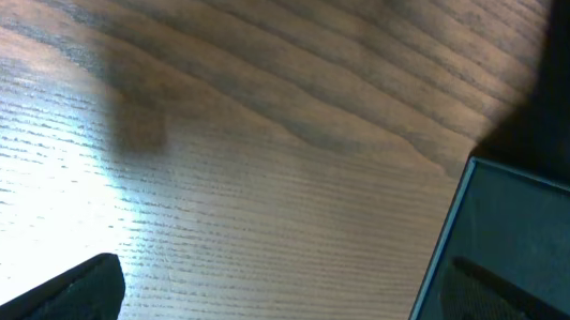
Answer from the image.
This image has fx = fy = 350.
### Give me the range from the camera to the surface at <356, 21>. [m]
About 0.149 metres.

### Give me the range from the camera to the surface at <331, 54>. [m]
About 0.149 metres.

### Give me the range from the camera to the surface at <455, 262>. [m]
About 0.090 metres.

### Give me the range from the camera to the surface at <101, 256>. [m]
About 0.089 metres.

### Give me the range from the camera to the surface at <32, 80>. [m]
About 0.118 metres.

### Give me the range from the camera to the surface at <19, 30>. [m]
About 0.113 metres.

